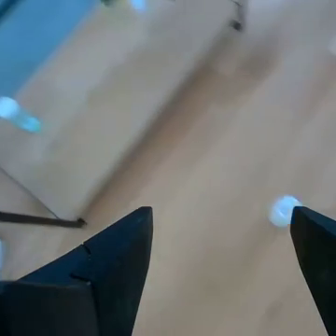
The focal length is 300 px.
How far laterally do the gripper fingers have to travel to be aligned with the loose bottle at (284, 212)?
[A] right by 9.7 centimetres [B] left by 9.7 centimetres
A
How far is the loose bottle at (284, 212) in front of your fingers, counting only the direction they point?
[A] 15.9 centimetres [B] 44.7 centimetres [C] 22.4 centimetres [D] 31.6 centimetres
C
